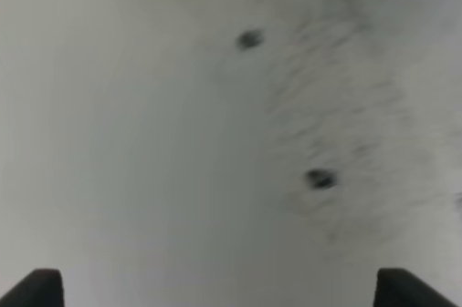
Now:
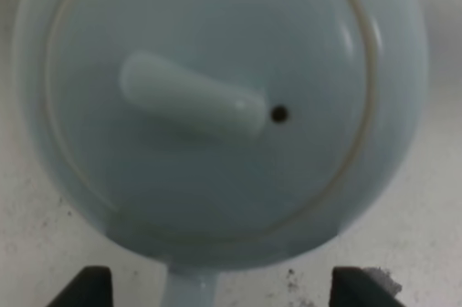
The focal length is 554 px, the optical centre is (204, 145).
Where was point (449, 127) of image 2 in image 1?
out of view
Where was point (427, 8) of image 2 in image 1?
out of view
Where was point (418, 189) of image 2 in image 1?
out of view
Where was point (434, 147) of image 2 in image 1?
out of view
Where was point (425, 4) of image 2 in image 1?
out of view
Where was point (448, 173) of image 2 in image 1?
out of view
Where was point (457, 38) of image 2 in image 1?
out of view
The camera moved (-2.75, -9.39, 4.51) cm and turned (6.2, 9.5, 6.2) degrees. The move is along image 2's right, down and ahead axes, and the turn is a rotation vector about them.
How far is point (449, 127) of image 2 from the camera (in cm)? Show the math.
Match in image 1: out of view, so can't triangulate
Depth ≈ 15.2 cm
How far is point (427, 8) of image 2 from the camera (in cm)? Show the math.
Match in image 1: out of view, so can't triangulate
Depth ≈ 14.6 cm
